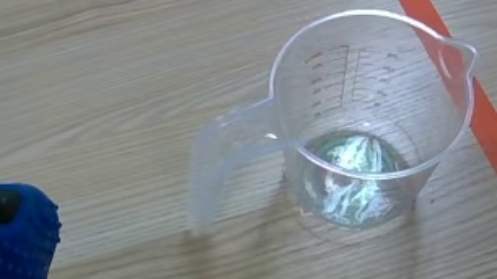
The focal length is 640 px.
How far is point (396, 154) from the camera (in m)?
0.375
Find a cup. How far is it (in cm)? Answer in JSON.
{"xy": [365, 106], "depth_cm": 37.3}
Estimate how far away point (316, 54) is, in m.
0.332
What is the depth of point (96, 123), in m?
0.396
